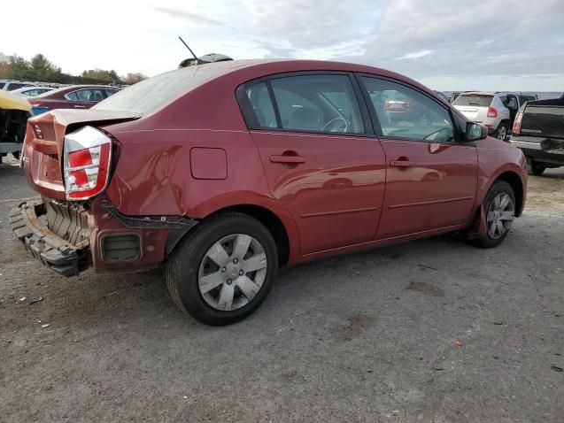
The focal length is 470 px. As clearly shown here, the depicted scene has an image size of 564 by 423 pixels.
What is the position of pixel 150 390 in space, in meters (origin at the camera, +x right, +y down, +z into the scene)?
(-0.66, 0.90, 2.34)

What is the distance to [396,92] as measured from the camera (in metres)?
3.90

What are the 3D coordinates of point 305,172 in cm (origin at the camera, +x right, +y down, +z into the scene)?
(15, -26, 313)

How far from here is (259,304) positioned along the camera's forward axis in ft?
10.3

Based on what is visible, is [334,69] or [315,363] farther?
[334,69]

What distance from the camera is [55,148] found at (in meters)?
2.84

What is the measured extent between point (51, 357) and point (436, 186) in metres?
3.10

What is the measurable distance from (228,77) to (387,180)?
1432 mm

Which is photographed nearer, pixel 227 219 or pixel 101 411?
pixel 101 411

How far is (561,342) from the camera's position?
289 centimetres

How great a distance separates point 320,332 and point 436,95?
8.03 feet

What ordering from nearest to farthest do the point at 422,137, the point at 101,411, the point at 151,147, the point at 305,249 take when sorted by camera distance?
1. the point at 101,411
2. the point at 151,147
3. the point at 305,249
4. the point at 422,137

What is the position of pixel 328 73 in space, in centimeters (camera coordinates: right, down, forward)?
(35, -103, 349)

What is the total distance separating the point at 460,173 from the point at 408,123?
0.71m

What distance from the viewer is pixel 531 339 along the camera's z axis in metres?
2.92

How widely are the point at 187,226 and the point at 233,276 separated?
48 centimetres

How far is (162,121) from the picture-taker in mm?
2677

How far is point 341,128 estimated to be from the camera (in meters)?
3.42

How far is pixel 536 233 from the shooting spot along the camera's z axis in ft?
17.5

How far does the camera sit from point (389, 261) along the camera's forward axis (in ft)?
14.0

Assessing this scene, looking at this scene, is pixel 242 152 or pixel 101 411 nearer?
pixel 101 411

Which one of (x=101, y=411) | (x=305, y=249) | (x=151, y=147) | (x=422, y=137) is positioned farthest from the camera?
(x=422, y=137)

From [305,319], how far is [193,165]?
127cm
